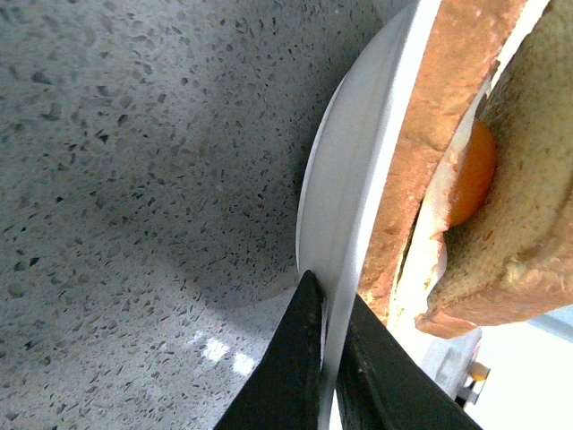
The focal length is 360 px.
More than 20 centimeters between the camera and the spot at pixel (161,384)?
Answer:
no
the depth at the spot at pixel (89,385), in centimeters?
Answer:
10.2 centimeters
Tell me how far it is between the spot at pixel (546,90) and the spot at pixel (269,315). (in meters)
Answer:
0.133 meters
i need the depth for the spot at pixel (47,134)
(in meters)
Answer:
0.072 meters
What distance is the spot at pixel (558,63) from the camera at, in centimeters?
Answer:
11.1 centimeters
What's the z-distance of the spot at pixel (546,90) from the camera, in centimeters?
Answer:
11.6 centimeters
